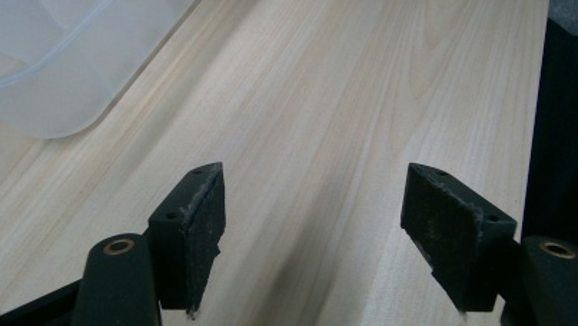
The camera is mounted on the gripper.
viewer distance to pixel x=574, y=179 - 23.0 centimeters
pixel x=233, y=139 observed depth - 15.3 centimeters
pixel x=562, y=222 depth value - 21.6 centimeters
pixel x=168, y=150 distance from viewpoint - 14.8 centimeters
